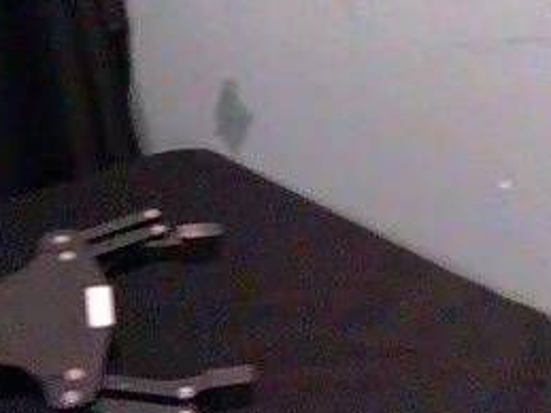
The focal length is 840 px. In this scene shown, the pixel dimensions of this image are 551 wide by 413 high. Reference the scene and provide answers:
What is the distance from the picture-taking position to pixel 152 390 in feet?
1.00

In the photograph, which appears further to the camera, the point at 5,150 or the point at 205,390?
the point at 5,150

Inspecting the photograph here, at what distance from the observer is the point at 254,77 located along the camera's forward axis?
0.74 meters

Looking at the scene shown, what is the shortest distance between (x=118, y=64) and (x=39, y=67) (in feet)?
0.29

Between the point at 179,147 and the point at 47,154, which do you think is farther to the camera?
the point at 47,154

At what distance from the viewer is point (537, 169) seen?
1.631 ft

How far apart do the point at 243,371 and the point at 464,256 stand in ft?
0.97

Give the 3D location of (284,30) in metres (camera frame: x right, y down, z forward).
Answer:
(0.007, -0.140, 0.679)

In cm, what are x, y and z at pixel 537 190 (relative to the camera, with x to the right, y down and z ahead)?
(15.5, -0.9, 50.2)

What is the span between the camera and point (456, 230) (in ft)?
1.89

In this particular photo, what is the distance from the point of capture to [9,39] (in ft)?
3.06

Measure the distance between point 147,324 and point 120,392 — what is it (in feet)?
0.86

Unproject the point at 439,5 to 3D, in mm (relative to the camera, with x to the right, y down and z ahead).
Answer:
(100, -123, 523)

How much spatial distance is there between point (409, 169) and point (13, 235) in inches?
13.85

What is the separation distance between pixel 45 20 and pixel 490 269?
0.58 metres

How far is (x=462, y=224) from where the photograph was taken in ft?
1.86

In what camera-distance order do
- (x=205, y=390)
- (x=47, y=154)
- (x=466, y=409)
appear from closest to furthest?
1. (x=205, y=390)
2. (x=466, y=409)
3. (x=47, y=154)

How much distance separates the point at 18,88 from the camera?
957mm

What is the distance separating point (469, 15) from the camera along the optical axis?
50.5 centimetres

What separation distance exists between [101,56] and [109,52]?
1.3 centimetres

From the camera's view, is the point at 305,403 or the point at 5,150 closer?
the point at 305,403

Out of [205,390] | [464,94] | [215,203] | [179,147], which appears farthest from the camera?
[179,147]

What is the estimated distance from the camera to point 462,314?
530 millimetres
